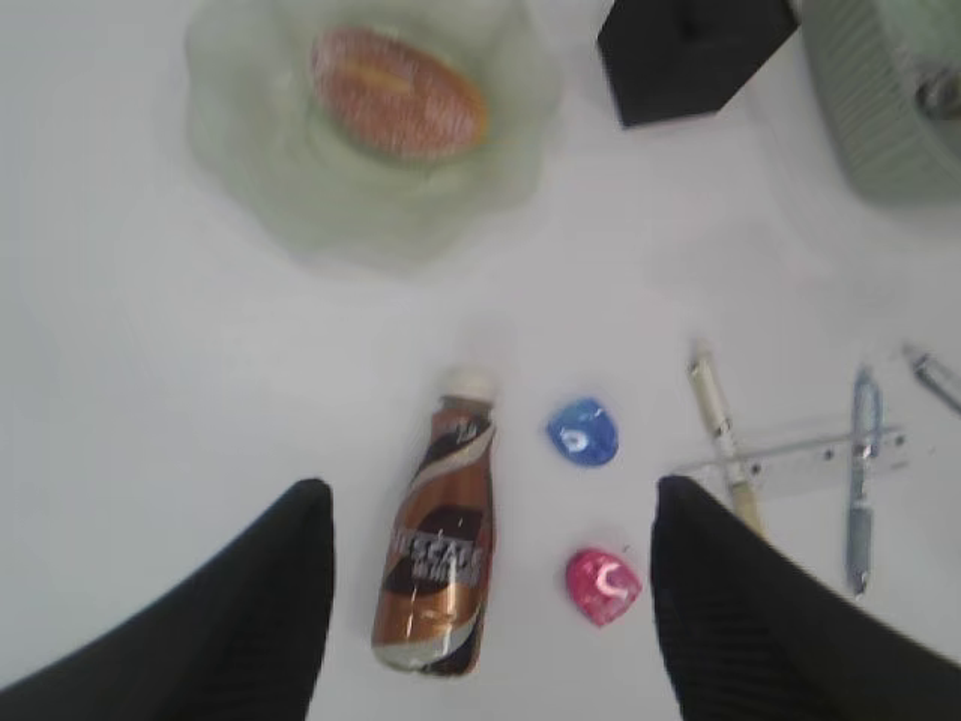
How wide does the hand have to open to take the bread (cm)?
=> About 6.0 centimetres.
In the real world, how long is the bread (cm)?
=> About 11.0 centimetres.
